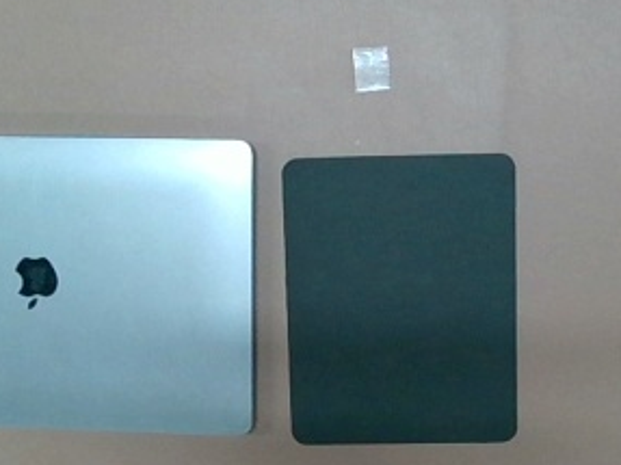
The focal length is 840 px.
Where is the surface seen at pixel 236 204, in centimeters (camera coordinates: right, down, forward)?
(-5.0, -1.9, 59.2)

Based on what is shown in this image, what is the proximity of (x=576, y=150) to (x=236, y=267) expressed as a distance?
25.1 cm

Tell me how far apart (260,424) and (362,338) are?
0.324 ft

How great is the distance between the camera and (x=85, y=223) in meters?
0.605

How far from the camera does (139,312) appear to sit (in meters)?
0.606

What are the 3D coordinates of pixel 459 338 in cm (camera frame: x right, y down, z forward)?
(10.7, 7.5, 59.0)

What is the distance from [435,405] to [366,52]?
254 millimetres

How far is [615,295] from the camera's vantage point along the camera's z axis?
57.7 centimetres

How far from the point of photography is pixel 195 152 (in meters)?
0.593

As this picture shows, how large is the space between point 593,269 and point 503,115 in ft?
0.412

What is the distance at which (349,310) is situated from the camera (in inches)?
23.50

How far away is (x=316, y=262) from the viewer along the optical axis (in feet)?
1.956

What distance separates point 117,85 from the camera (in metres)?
0.603

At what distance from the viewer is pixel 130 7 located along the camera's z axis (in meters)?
0.597

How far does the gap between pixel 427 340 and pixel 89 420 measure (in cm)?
25.2

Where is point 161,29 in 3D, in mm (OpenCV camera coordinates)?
(-103, -141, 596)

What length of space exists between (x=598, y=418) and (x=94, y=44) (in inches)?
17.54

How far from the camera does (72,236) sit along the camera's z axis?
60.7 centimetres
